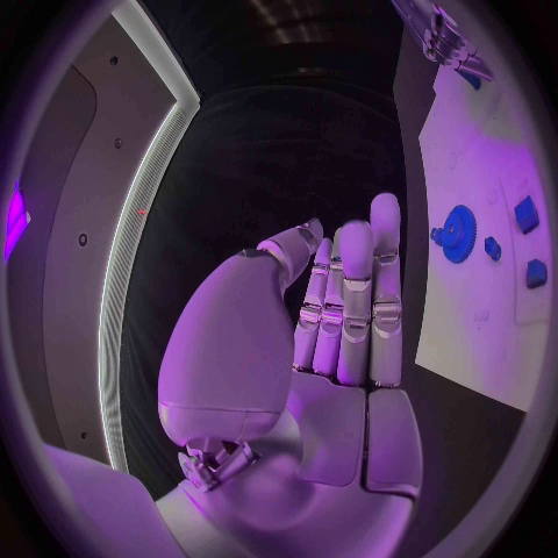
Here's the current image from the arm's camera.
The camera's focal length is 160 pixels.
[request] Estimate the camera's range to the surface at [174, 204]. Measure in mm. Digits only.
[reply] 956
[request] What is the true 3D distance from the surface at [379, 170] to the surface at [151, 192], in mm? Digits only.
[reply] 1748
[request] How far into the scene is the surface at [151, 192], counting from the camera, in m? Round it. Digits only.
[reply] 1.10
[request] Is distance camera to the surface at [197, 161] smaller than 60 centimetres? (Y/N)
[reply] N.
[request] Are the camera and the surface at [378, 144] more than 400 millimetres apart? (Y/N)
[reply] Y.
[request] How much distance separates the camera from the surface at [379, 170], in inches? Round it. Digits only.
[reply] 21
